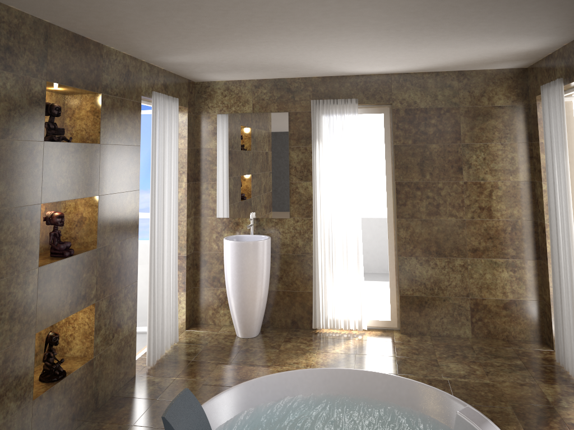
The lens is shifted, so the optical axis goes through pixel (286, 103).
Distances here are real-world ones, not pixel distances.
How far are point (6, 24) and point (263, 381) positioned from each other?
107 inches

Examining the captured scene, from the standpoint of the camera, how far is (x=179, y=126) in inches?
196

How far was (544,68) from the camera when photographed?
164 inches

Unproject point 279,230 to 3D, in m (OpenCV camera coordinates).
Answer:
(-0.07, 1.29, 4.89)

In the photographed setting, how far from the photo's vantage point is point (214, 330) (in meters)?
4.74

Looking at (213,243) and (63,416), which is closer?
(63,416)

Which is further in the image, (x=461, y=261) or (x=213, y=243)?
(x=213, y=243)

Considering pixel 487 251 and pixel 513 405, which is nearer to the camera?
pixel 513 405

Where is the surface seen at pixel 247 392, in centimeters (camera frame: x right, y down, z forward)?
(-26, 187, 314)

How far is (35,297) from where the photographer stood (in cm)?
271

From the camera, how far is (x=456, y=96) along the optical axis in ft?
15.5

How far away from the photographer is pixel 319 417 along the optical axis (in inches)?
117

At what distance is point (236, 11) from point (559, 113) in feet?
8.76

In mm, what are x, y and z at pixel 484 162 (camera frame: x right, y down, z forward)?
(1872, 555, 4603)

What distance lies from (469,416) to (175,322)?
2.64m

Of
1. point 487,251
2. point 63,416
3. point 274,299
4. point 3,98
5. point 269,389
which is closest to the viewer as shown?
point 3,98

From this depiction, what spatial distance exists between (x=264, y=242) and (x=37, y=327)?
7.23ft

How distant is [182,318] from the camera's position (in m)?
4.77

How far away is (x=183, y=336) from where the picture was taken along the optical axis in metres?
4.58

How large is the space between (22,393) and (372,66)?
345cm

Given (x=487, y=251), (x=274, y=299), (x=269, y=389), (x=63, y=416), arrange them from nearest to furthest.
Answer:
(x=63, y=416) → (x=269, y=389) → (x=487, y=251) → (x=274, y=299)

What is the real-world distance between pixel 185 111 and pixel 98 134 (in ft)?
5.31

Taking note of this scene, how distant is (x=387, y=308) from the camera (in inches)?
214
